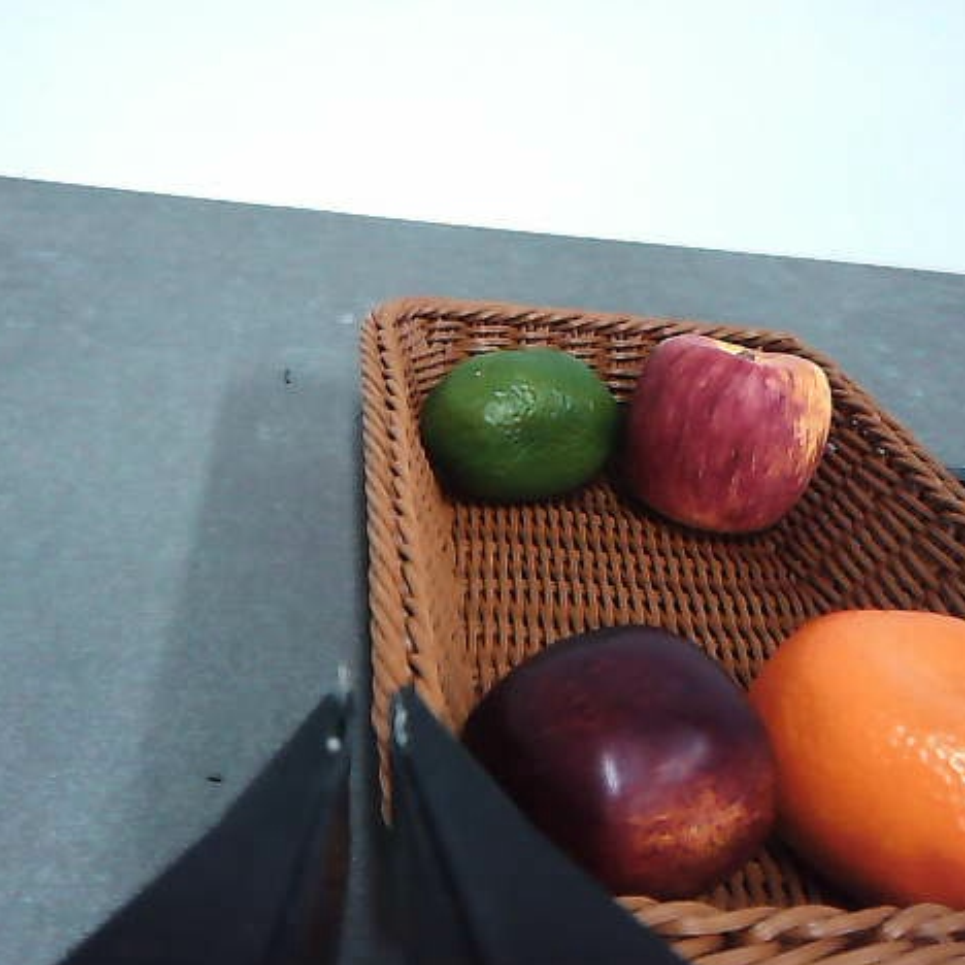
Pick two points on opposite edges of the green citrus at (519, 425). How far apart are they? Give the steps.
Real size: about 5.7 cm
Edges: (514, 350), (526, 502)
Apparent size = sqrt((526 - 514)^2 + (502 - 350)^2) = 152 px
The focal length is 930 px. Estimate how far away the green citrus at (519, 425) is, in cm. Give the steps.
Distance from the camera = focal length * real size / apparent size = 930 * 5.7 / 152 = 34.9 cm
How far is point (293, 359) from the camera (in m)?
0.49
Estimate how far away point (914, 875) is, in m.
0.20
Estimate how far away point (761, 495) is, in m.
0.34
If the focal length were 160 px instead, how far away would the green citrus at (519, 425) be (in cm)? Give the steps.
Distance from the camera = focal length * real size / apparent size = 160 * 5.7 / 152 = 6.0 cm
